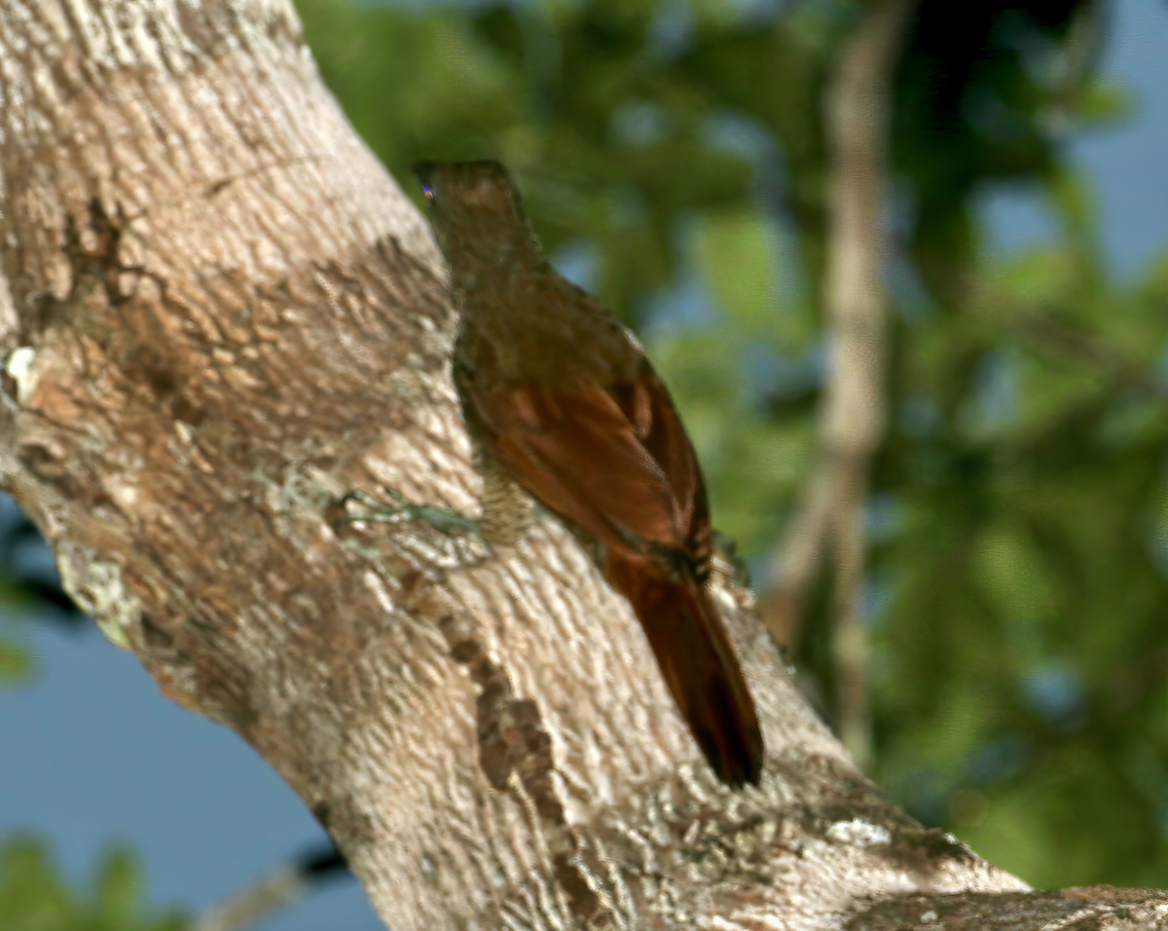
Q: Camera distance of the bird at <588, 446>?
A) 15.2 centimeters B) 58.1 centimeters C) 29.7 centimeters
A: B
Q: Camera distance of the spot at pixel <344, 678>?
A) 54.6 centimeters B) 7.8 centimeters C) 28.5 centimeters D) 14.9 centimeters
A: A
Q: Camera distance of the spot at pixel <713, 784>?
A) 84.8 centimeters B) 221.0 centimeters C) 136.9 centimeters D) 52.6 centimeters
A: D
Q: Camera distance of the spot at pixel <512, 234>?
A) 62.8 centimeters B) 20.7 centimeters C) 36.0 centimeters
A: A
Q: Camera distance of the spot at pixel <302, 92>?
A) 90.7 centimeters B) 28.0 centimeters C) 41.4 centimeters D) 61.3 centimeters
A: D
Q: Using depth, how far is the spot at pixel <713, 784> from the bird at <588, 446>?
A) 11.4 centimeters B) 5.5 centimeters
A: A
